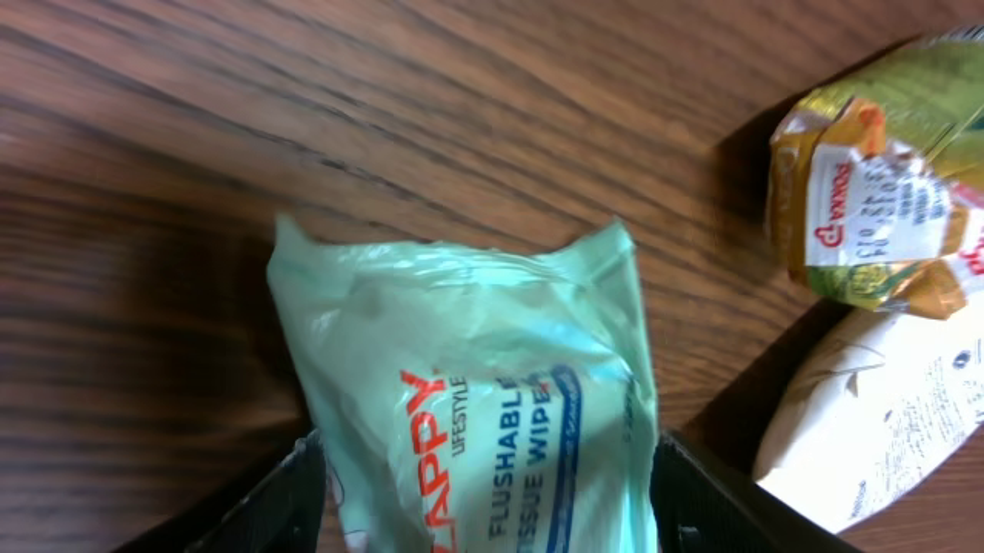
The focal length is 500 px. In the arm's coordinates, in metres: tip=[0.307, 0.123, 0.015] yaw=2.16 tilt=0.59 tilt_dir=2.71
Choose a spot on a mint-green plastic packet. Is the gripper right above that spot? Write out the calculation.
Mint-green plastic packet: pixel (469, 351)
Where the gripper would land: (486, 457)
Error right in the image ≈ 0.002 m
Error up in the image ≈ 0.018 m
Image right, in the arm's axes = (cos(yaw), sin(yaw)) = (cos(2.16), sin(2.16)) = (-0.556, 0.831)
Image up, in the arm's axes = (-sin(yaw), cos(yaw)) = (-0.831, -0.556)
Move = error right · image right + error up · image up = 0.002 · (-0.556, 0.831) + 0.018 · (-0.831, -0.556) = (-0.016, -0.008) m
Target = tip + move = (0.307, 0.123) + (-0.016, -0.008) = (0.291, 0.115) m
Length of the move = √((-0.016)² + (-0.008)²) = 0.018 m
Lined up (within 0.02 m)? 0.018 < 0.02, so yes
